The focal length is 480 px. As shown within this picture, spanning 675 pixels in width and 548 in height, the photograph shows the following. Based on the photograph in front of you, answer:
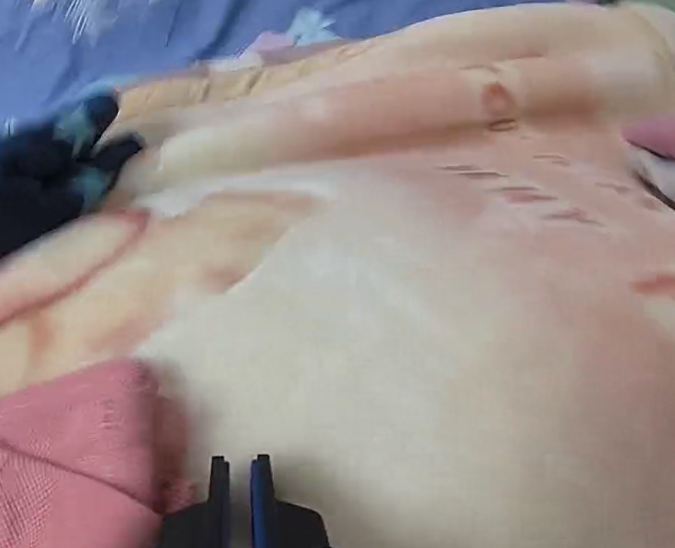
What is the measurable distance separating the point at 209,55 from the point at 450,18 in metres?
0.498

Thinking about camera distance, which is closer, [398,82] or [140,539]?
[140,539]

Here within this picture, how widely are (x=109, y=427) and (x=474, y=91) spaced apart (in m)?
0.353

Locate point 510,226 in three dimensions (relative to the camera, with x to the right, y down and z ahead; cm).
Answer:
(7.5, -2.2, 19.6)

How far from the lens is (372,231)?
0.655 ft

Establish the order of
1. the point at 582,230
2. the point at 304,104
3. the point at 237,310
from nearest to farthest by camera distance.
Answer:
the point at 237,310 < the point at 582,230 < the point at 304,104

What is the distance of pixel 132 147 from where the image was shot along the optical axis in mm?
386

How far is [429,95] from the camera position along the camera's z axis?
0.356m

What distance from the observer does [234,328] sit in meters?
0.161

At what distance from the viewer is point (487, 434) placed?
11.7cm

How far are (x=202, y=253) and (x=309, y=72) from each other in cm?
34.1

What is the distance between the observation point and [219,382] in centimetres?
14.3

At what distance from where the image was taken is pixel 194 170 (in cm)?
34.5

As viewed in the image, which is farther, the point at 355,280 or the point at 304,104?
the point at 304,104

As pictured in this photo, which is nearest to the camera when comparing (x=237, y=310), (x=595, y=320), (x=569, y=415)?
(x=569, y=415)

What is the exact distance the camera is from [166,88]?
0.456 meters

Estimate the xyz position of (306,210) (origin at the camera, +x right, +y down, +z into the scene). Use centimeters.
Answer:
(-1.4, -3.0, 22.6)

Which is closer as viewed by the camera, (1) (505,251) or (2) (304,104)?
(1) (505,251)

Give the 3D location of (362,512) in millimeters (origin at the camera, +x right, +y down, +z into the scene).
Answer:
(8, 58, 106)

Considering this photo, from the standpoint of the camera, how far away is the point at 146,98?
17.52 inches

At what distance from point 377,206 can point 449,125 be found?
173 millimetres

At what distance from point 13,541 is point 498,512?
0.129m

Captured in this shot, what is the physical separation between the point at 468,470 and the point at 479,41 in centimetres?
39.9
